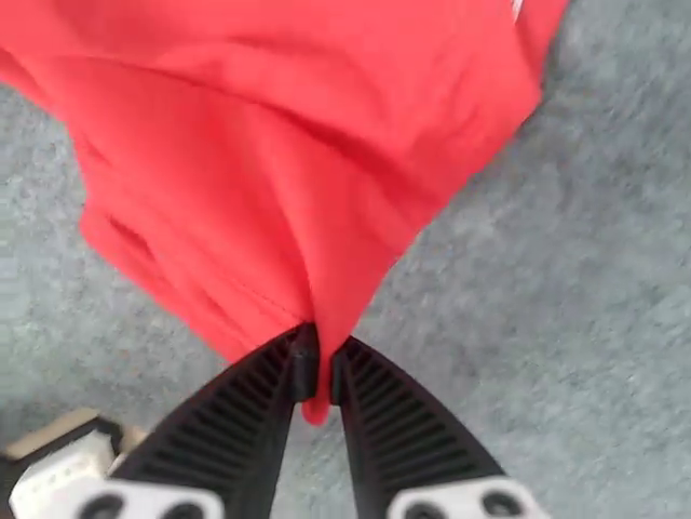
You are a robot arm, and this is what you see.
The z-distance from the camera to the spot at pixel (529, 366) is 0.256m.
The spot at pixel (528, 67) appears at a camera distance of 0.187m.
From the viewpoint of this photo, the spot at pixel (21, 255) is 0.224m away.
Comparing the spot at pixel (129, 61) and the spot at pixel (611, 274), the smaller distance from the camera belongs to the spot at pixel (129, 61).
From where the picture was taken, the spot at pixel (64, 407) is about 0.255m away.
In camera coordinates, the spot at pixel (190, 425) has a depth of 0.091m.
